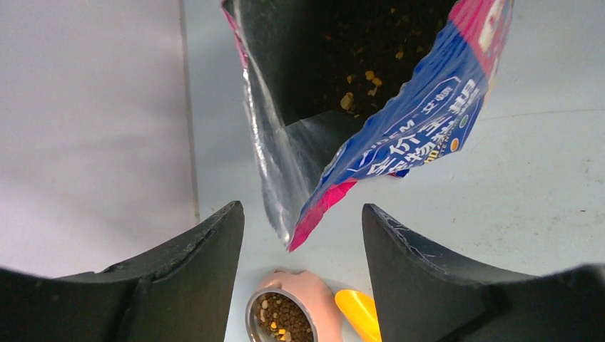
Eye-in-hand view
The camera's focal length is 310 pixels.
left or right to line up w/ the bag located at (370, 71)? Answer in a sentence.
For the bag located at (370, 71), it's right.
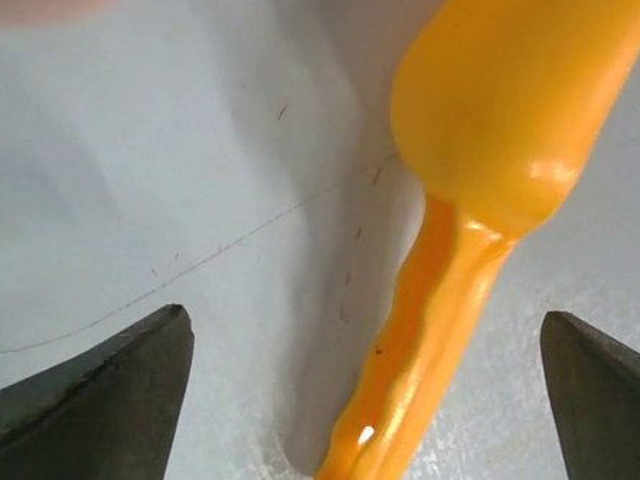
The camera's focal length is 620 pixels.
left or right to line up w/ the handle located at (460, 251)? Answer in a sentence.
For the handle located at (460, 251), it's right.
